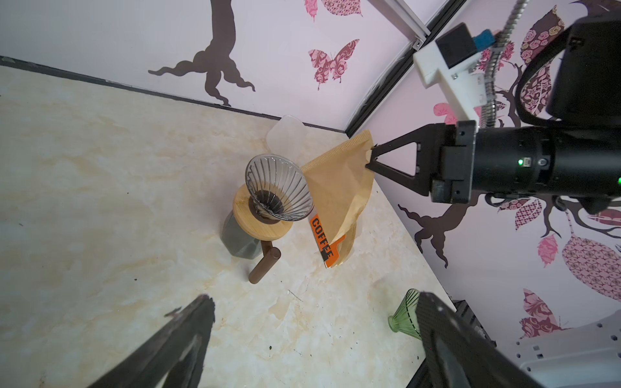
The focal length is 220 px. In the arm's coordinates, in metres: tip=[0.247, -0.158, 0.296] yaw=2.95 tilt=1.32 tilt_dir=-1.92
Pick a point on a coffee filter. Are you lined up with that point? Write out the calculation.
Coffee filter: at (337, 188)
Where the gripper would land if it went straight down: (191, 386)
Offset right in the image ≈ 0.076 m
Offset up in the image ≈ 0.164 m
Image right, in the arm's axes = (cos(yaw), sin(yaw)) = (cos(2.95), sin(2.95)) = (-0.982, 0.190)
Image up, in the arm's axes = (-sin(yaw), cos(yaw)) = (-0.190, -0.982)
Move = offset right × image right + offset up × image up = 0.076 × (-0.982, 0.190) + 0.164 × (-0.190, -0.982) = (-0.106, -0.147) m
Goal = tip + move = (0.247, -0.158) + (-0.106, -0.147) = (0.141, -0.305) m
Distance to move = √((-0.106)² + (-0.147)²) = 0.181 m
Lined up (within 0.02 m)? 0.181 ≥ 0.02, so no
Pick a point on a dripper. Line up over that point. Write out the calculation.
Dripper: at (285, 201)
Where the gripper would land if it went straight down: (191, 386)
Offset right in the image ≈ 0.047 m
Offset up in the image ≈ 0.206 m
Image right, in the arm's axes = (cos(yaw), sin(yaw)) = (cos(2.95), sin(2.95)) = (-0.982, 0.190)
Image up, in the arm's axes = (-sin(yaw), cos(yaw)) = (-0.190, -0.982)
Move = offset right × image right + offset up × image up = 0.047 × (-0.982, 0.190) + 0.206 × (-0.190, -0.982) = (-0.085, -0.193) m
Goal = tip + move = (0.247, -0.158) + (-0.085, -0.193) = (0.162, -0.351) m
Distance to move = √((-0.085)² + (-0.193)²) = 0.211 m
Already lined up (within 0.02 m)? 0.211 ≥ 0.02, so no
